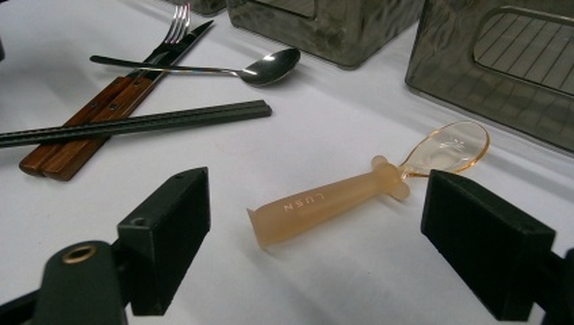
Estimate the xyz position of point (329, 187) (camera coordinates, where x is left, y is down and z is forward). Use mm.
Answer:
(-21, 12, 143)

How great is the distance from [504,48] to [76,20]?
0.434m

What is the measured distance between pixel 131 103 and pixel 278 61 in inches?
4.40

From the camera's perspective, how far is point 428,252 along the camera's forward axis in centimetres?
13.0

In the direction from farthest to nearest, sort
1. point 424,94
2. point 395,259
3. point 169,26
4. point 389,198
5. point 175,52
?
point 169,26 → point 175,52 → point 424,94 → point 389,198 → point 395,259

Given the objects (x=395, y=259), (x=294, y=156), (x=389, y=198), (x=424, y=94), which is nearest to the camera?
(x=395, y=259)

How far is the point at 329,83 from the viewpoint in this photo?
0.215m

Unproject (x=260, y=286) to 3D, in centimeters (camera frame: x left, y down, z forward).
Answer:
(1.1, 5.4, 12.8)

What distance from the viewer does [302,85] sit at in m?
0.217

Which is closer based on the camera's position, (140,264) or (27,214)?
(140,264)

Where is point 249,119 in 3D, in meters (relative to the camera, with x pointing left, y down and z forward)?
(0.025, -0.029, 0.199)

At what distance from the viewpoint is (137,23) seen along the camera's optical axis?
321mm

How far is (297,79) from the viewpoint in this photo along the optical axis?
0.222m

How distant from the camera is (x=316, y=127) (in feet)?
0.613

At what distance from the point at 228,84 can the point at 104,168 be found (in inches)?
4.07

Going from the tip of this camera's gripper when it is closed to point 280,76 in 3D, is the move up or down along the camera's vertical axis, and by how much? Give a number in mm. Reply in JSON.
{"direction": "up", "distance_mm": 68}

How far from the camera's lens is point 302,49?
0.242 meters

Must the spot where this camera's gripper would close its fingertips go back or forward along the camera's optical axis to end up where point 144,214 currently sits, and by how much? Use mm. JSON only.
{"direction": "back", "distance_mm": 47}

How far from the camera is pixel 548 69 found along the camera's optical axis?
18.9cm

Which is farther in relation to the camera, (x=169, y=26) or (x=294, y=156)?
(x=169, y=26)

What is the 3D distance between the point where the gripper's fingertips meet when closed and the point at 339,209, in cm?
3.6

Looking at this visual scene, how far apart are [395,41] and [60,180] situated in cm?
26.4

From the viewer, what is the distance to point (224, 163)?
176 mm

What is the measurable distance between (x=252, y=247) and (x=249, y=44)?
0.632 ft

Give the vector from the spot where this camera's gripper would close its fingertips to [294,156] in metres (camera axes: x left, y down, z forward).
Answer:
(0.004, -0.010, 0.061)

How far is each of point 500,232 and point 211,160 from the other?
5.82 inches

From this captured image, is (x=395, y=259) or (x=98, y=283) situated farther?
(x=395, y=259)
